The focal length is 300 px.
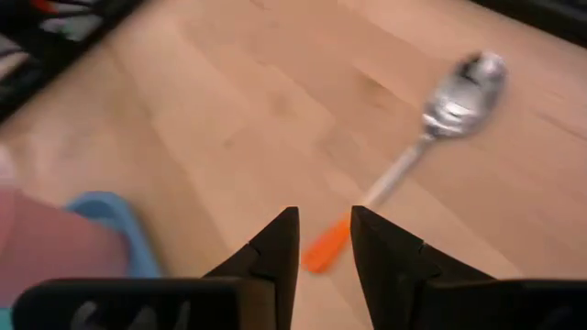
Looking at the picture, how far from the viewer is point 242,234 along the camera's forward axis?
248 mm

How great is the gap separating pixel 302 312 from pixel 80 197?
0.805ft

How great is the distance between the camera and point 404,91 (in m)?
0.254

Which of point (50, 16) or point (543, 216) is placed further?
point (50, 16)

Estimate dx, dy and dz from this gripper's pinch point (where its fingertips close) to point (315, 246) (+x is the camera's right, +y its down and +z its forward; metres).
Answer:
(0.005, 0.041, 0.114)

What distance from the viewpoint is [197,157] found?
297 millimetres

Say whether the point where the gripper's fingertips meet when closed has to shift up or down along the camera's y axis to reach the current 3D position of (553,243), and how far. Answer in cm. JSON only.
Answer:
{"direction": "down", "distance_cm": 2.9}

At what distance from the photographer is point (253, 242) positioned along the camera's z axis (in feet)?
0.246

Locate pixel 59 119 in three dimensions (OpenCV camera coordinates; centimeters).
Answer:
(-32.4, -6.4, 40.3)

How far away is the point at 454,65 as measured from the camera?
24.9 centimetres

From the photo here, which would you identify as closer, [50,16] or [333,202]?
[333,202]

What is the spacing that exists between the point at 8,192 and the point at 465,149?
1.031ft

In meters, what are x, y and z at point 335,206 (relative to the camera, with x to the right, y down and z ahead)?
(0.031, 0.031, 0.232)

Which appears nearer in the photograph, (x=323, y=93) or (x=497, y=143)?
(x=497, y=143)

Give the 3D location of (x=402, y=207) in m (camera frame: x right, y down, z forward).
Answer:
(0.078, 0.030, 0.217)

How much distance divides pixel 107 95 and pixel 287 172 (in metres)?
0.293

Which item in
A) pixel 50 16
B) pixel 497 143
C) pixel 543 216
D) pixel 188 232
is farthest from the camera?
pixel 50 16

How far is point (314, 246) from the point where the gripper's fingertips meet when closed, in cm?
12.2

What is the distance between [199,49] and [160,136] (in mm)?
124

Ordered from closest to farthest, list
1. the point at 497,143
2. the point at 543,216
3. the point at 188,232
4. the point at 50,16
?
the point at 543,216
the point at 497,143
the point at 188,232
the point at 50,16

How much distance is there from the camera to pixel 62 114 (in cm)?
40.7

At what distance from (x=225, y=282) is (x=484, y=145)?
235 millimetres

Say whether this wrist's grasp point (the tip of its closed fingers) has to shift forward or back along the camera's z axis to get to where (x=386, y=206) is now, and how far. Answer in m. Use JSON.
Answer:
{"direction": "forward", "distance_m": 0.111}

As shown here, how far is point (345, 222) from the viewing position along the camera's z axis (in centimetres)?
22.5

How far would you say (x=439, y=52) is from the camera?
0.847 feet

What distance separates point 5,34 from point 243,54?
12.83 inches

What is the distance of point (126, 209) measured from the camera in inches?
10.51
